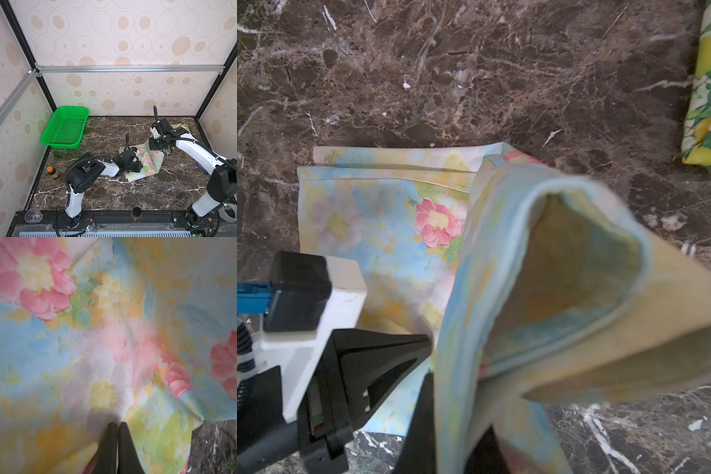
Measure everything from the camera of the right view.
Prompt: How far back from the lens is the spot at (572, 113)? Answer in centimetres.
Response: 22.1 centimetres.

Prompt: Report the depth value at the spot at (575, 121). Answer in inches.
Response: 8.7 inches.

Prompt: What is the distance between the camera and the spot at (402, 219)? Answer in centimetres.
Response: 24.4 centimetres.

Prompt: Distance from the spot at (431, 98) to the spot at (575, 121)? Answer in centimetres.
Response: 12.4 centimetres.

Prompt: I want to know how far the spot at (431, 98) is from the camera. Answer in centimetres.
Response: 23.5 centimetres.

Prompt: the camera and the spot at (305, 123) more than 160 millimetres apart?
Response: Yes.

